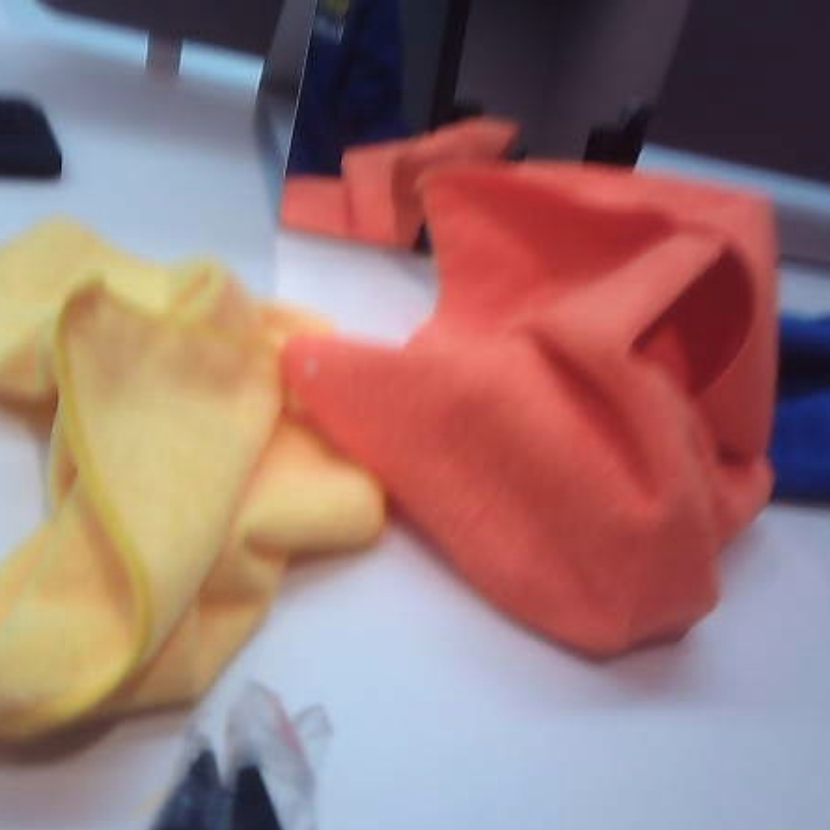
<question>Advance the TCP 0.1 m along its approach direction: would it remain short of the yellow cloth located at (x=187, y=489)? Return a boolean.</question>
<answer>True</answer>
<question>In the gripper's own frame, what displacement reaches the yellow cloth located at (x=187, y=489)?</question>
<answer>0.027 m left / 0.052 m down / 0.147 m forward.</answer>
